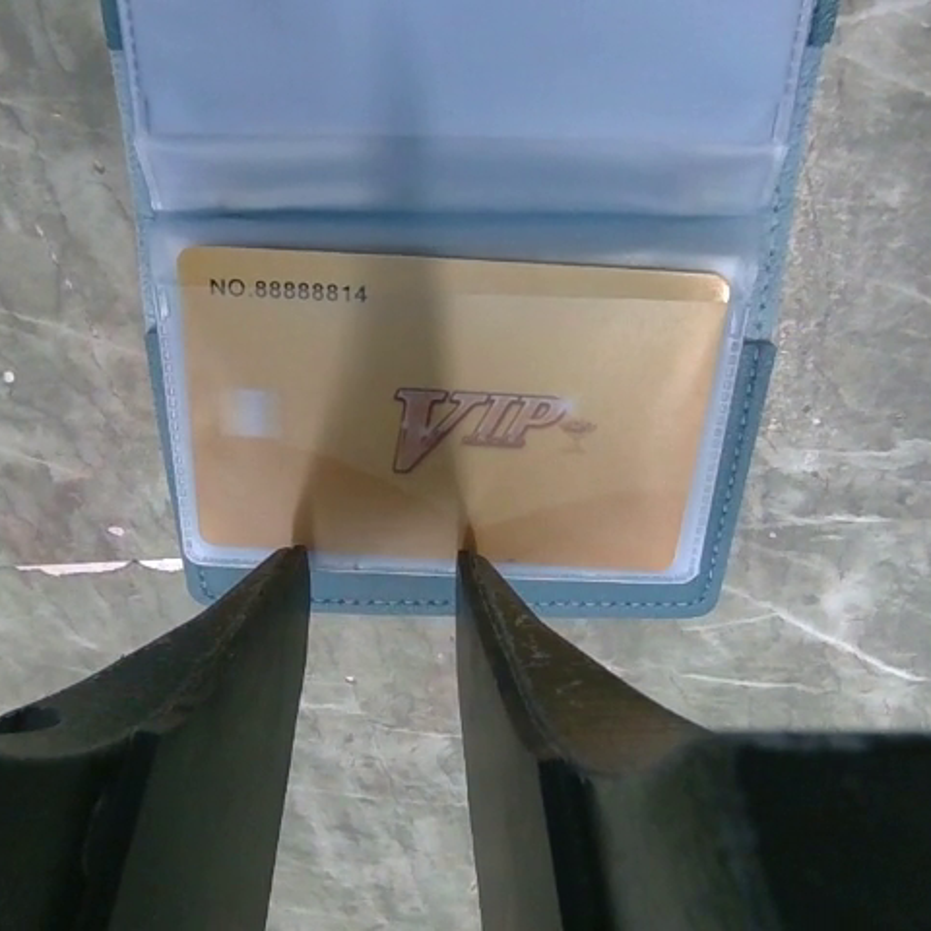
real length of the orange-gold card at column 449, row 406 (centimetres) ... 9
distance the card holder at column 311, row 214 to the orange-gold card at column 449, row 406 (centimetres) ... 4
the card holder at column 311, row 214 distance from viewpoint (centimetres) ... 13
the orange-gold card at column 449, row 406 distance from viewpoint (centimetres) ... 14
